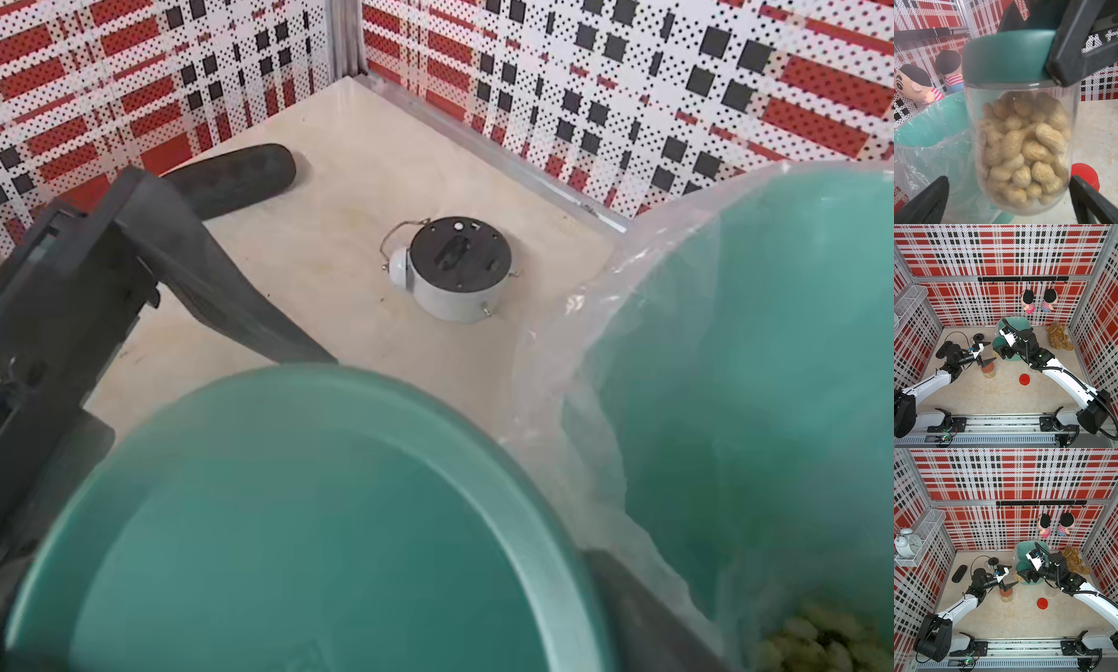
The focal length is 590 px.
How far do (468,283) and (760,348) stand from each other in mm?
231

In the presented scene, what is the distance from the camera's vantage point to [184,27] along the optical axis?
61.7 cm

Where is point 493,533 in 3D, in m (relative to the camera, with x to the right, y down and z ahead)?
(0.005, 0.025, 0.090)

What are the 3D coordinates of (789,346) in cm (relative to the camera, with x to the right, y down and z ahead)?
(15.7, 0.2, 33.5)

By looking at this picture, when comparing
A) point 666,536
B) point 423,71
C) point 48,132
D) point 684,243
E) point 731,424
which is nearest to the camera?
point 684,243

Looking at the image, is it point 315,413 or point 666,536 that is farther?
point 666,536

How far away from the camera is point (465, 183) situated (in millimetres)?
668

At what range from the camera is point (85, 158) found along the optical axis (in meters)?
0.617

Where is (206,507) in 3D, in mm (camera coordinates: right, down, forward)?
(-35, 23, 83)

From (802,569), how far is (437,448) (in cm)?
38.2

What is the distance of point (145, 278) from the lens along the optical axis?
173mm

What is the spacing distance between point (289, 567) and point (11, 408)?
0.403ft

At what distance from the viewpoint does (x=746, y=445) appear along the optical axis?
38.5 cm

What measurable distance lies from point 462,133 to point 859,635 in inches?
21.51

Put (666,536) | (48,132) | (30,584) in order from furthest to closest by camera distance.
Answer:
(48,132) → (666,536) → (30,584)

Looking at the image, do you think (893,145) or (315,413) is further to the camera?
(893,145)

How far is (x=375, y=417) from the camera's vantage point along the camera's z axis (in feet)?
0.297

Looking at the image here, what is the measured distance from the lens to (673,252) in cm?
24.4

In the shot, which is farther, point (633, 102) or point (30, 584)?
point (633, 102)

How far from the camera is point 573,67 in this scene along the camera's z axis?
0.626 meters

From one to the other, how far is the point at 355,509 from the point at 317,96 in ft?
2.463

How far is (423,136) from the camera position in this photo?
70.9 centimetres

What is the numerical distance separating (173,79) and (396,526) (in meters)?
0.718
